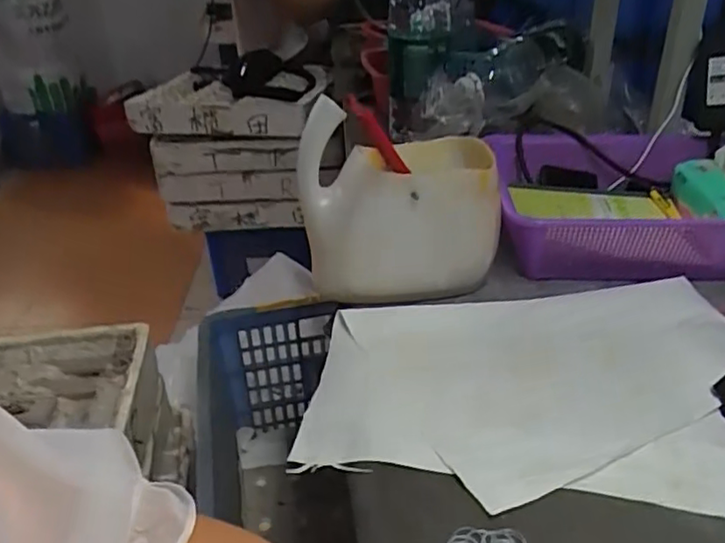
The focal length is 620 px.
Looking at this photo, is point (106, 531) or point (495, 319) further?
point (495, 319)

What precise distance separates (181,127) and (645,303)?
4.568ft

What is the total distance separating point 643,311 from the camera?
1.958 feet

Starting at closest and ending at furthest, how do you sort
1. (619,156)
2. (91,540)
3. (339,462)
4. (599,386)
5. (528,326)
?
(91,540)
(339,462)
(599,386)
(528,326)
(619,156)

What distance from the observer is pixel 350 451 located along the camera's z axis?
47.3 centimetres

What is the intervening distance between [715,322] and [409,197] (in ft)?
1.027

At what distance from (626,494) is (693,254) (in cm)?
30.4

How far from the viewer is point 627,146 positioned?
0.835m

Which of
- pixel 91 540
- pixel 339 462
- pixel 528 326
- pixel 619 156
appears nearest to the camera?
pixel 91 540

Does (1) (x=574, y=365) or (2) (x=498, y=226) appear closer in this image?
(1) (x=574, y=365)

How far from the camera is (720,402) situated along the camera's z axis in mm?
497

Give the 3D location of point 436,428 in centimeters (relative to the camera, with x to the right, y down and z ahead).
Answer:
(5.7, 12.2, 47.5)

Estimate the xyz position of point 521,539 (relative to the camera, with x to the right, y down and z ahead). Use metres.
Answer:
(0.105, 0.176, 0.399)

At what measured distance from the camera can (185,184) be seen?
1.700m

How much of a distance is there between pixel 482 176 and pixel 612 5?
0.573 meters

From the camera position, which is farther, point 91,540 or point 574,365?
point 574,365

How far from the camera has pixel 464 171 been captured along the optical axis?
56.1 centimetres

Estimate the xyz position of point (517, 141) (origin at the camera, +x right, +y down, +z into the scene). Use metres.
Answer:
(0.204, -0.171, 0.809)

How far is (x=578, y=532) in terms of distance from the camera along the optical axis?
1.315 feet

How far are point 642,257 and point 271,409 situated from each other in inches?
22.66

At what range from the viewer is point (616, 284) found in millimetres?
655

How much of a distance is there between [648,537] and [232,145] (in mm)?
1458

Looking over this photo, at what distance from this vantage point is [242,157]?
168.0 cm
